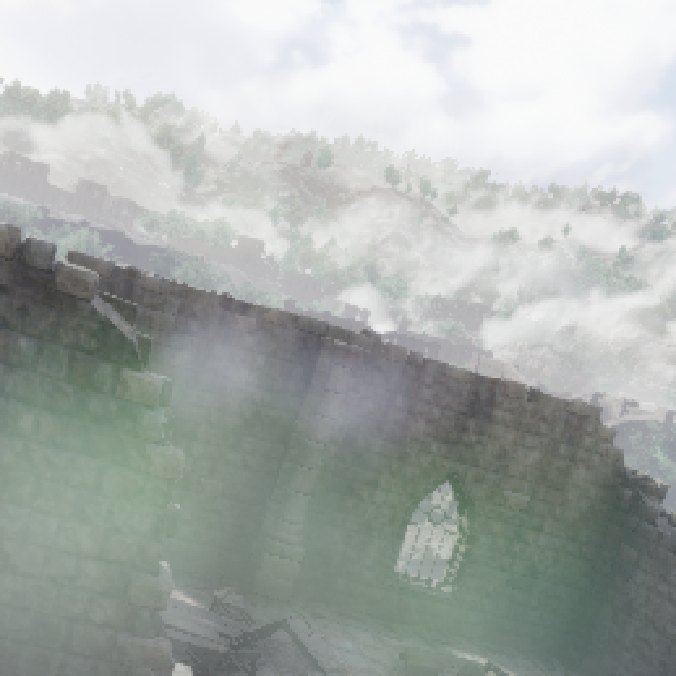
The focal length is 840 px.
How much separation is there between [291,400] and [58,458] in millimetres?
11062

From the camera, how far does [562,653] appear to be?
24283 mm

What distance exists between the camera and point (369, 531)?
2229cm

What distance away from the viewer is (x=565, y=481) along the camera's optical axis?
2381 cm

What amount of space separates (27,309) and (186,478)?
36.7ft

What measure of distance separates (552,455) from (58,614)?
15958mm

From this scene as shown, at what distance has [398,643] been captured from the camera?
68.9 ft

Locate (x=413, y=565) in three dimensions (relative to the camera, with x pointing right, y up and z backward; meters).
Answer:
(3.84, -11.98, -45.34)

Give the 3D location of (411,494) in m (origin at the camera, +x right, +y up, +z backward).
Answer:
(1.85, -4.11, -22.50)

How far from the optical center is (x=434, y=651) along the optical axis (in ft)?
69.8

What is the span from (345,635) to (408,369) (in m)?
6.71

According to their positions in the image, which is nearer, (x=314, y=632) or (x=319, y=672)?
(x=319, y=672)

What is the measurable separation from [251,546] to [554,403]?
9.06 metres

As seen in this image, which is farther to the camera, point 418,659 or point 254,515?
point 254,515

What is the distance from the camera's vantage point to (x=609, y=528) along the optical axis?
2421 cm

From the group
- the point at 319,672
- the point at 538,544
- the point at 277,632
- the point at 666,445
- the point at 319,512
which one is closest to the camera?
the point at 319,672

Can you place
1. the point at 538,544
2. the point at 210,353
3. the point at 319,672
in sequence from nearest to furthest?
the point at 319,672 → the point at 210,353 → the point at 538,544

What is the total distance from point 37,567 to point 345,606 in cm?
1306

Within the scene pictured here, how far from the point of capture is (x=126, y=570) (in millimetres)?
10896

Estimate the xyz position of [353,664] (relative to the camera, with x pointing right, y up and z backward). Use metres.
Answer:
(0.27, -7.09, -18.70)

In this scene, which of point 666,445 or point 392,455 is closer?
point 392,455

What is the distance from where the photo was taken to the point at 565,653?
24.3m

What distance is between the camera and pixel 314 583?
72.2 ft
